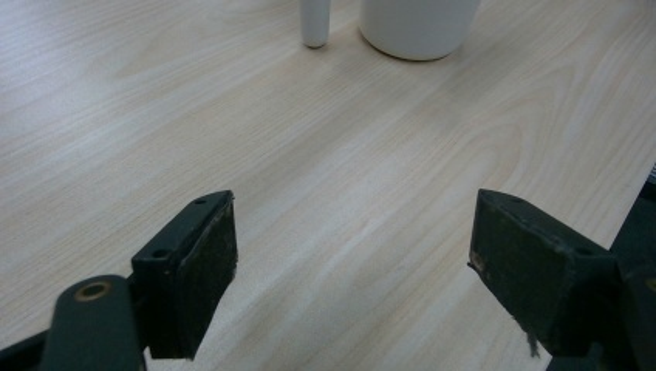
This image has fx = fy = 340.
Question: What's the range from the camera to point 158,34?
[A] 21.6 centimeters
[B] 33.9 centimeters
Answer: [A]

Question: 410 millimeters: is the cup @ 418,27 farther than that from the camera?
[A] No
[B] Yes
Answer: [A]

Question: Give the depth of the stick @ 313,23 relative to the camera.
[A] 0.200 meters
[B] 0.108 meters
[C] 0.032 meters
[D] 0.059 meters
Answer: [A]

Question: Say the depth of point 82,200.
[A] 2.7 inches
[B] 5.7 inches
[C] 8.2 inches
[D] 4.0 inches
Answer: [B]

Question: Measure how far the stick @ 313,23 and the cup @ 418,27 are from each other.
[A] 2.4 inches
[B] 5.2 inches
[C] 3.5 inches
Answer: [A]

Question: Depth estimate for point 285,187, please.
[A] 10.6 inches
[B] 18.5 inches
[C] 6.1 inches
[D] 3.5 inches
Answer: [C]

